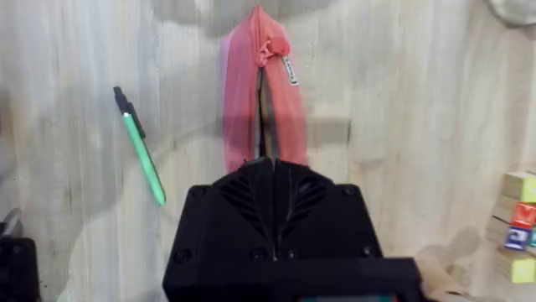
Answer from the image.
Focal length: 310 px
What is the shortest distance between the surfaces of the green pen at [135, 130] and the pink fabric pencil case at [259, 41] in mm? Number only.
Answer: 91
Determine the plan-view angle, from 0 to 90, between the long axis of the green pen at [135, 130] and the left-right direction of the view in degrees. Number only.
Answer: 72
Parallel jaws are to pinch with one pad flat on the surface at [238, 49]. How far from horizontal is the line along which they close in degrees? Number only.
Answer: 26
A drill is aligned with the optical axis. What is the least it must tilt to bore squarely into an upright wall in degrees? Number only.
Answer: 81
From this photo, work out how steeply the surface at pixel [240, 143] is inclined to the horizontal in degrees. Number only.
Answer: 47
